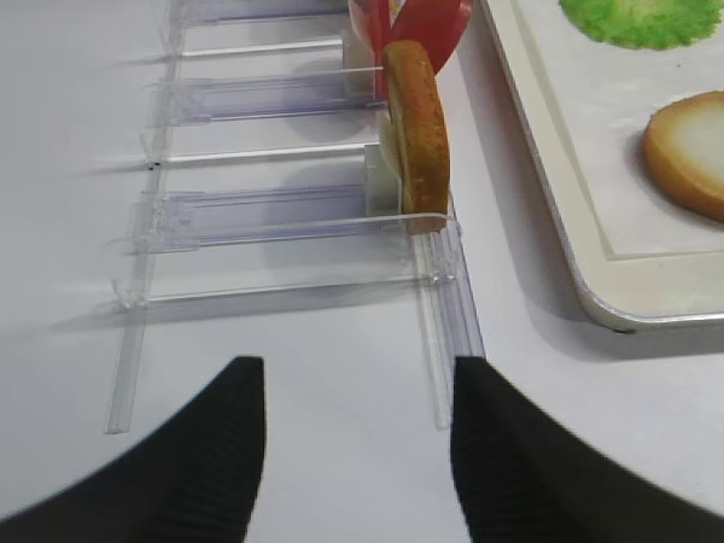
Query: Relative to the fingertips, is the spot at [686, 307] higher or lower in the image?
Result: higher
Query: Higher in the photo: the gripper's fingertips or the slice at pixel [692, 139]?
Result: the slice at pixel [692, 139]
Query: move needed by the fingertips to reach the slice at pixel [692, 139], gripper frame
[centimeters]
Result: 19.9cm to the right / 0.9cm up / 25.0cm forward
